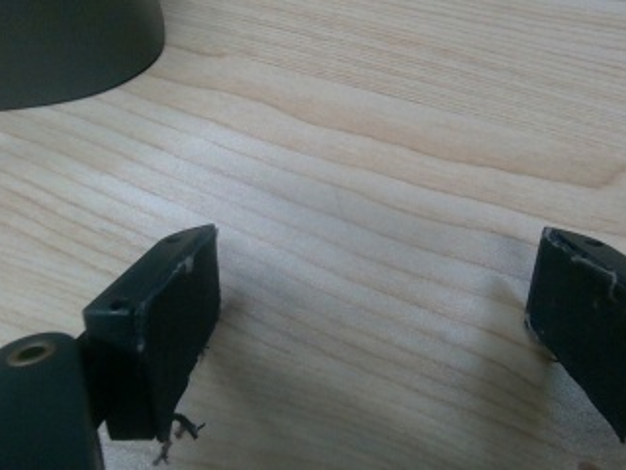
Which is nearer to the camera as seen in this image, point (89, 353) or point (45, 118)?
point (89, 353)

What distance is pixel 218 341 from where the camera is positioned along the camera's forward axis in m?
0.14

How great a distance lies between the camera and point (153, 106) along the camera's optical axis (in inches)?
7.21

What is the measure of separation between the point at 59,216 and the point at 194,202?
1.96 inches

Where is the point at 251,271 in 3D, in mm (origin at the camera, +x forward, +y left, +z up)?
(148, 21, -12)

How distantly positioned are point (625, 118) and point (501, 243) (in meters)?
0.09

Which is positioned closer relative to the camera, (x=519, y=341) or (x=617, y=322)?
(x=617, y=322)

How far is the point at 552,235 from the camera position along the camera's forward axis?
9.7 cm

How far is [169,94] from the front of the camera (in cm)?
18.6

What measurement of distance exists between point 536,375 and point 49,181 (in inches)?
7.36

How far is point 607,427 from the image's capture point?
123 mm

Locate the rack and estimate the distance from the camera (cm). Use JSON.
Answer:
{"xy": [38, 47], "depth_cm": 16.4}

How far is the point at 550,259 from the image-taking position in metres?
0.10

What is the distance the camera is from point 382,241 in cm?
15.1

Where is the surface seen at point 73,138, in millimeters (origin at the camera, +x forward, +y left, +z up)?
(177, 98, 40)

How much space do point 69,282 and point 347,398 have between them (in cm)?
10.1

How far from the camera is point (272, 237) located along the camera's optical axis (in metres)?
0.15

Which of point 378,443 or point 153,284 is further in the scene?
point 378,443
